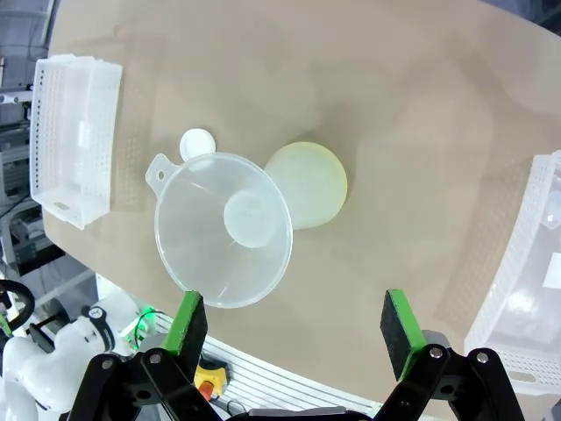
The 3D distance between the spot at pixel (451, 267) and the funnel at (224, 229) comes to twenty-eight centimetres.
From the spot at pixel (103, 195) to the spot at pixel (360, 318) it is forty-seven centimetres.
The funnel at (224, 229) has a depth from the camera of twenty-five centimetres.
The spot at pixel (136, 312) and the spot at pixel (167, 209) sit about sixty-nine centimetres from each other.
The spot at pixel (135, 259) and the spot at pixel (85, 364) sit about thirty-two centimetres from each other.
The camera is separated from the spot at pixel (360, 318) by forty-two centimetres.
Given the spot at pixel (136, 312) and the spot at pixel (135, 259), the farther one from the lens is the spot at pixel (136, 312).
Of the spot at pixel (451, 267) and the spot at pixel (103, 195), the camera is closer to the spot at pixel (451, 267).
